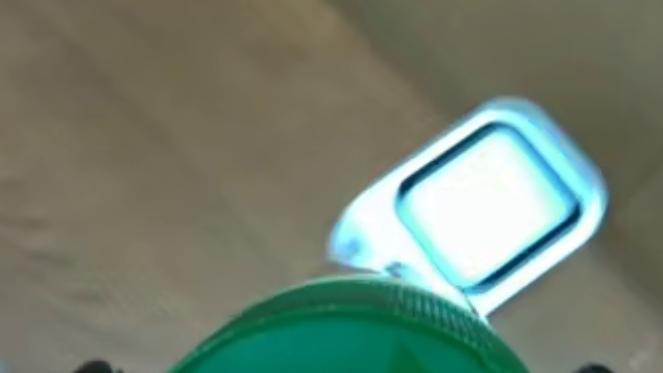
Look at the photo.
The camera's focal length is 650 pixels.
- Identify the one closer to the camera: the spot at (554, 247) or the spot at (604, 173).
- The spot at (554, 247).
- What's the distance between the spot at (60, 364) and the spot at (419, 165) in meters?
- Roughly 0.217 metres.
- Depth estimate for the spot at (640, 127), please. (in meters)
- Roughly 0.350 metres.
